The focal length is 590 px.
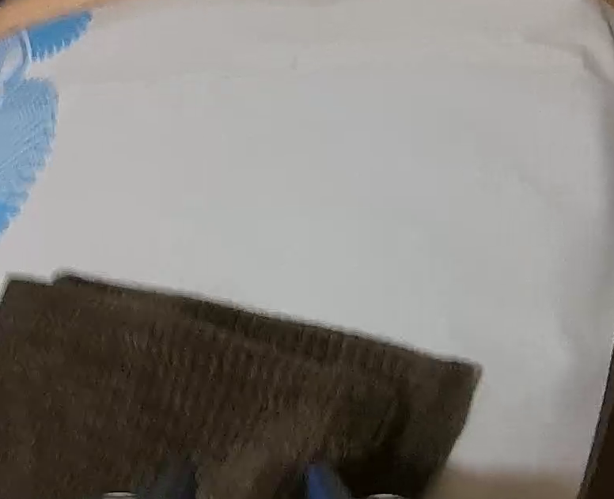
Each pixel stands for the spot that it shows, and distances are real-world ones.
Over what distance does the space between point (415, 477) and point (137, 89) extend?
1.079 ft

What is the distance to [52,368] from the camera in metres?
0.26

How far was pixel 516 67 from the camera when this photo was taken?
27.0cm

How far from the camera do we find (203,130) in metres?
0.34

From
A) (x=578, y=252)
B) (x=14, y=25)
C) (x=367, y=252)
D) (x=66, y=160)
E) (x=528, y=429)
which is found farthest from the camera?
(x=14, y=25)

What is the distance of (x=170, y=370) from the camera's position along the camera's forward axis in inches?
9.27

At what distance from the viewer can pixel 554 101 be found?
9.95 inches

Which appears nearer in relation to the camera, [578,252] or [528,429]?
[528,429]

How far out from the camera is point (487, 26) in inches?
11.37

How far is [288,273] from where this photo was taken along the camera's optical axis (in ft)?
0.86

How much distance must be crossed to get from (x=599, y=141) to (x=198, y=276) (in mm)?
196

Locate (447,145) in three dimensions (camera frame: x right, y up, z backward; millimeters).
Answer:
(64, 49, -263)

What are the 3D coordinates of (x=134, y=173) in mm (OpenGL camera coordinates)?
(-104, 48, -351)

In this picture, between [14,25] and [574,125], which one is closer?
[574,125]

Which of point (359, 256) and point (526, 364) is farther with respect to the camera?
point (359, 256)

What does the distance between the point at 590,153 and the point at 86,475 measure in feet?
0.84

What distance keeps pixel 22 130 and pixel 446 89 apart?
35.8 centimetres

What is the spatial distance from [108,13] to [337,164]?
0.32 m

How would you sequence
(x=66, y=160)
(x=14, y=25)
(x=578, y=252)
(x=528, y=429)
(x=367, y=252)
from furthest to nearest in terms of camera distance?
(x=14, y=25) → (x=66, y=160) → (x=367, y=252) → (x=578, y=252) → (x=528, y=429)

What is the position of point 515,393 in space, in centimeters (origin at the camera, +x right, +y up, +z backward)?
(7.4, -4.8, -19.5)

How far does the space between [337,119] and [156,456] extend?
185mm

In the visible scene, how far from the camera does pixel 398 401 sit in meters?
0.20

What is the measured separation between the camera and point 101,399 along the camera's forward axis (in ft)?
0.80
